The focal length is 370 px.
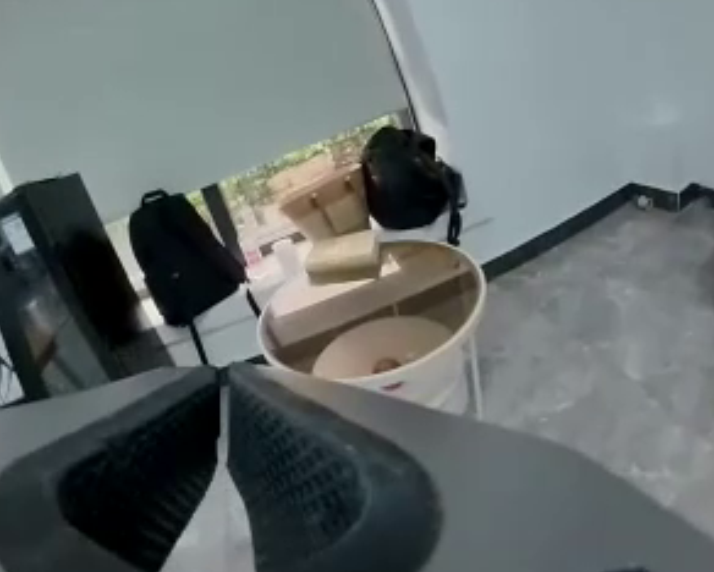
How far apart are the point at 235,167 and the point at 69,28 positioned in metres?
0.98

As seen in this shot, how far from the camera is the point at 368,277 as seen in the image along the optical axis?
1.27 metres

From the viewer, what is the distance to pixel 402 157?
1.30m

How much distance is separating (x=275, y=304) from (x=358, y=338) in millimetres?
335

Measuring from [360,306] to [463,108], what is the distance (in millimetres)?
855

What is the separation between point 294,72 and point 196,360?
1.33 meters

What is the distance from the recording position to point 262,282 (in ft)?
4.91

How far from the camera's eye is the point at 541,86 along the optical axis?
146.0 centimetres

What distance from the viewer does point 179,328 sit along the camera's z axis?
144.5 centimetres

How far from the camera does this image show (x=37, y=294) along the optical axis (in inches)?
32.58

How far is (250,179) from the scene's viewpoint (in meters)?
1.87

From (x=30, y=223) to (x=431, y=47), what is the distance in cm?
150.9

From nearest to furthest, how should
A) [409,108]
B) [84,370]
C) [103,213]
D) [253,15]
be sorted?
[84,370] < [253,15] < [103,213] < [409,108]

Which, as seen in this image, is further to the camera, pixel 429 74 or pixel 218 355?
pixel 218 355

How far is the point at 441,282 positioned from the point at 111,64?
5.110 ft

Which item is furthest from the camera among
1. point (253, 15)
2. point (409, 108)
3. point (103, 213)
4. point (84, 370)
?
point (409, 108)

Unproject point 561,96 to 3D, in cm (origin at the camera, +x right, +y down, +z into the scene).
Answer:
(94.5, -74.9, 150.6)

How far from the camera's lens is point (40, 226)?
0.76m

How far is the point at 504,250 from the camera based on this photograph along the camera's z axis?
5.684 feet

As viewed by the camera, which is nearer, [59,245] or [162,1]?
[59,245]

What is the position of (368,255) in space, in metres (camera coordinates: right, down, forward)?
(0.036, -0.095, 1.219)

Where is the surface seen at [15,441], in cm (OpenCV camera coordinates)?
(-6.4, 3.7, 5.5)
